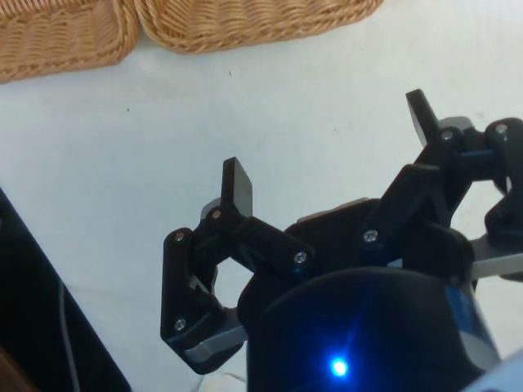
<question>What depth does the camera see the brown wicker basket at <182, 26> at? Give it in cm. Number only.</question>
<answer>39.9</answer>
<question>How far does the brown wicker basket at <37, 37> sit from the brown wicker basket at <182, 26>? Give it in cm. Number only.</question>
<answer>13.1</answer>
